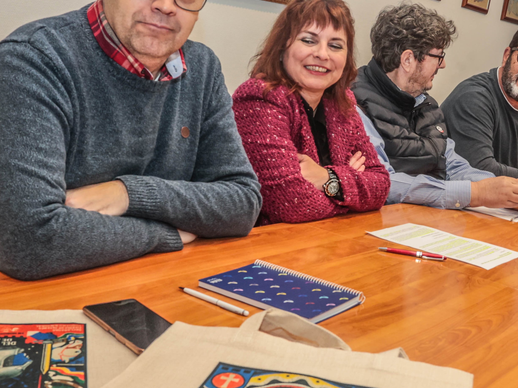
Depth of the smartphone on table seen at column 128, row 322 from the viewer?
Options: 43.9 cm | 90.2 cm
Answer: 90.2 cm
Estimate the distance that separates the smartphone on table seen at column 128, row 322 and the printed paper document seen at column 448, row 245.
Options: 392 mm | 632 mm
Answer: 632 mm
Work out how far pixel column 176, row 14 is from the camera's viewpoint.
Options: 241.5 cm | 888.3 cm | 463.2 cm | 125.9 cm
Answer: 125.9 cm
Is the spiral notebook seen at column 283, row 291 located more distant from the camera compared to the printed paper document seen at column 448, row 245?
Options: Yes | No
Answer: No
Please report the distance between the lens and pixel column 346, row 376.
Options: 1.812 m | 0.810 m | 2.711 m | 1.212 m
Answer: 0.810 m
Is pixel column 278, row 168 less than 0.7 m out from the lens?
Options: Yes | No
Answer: No
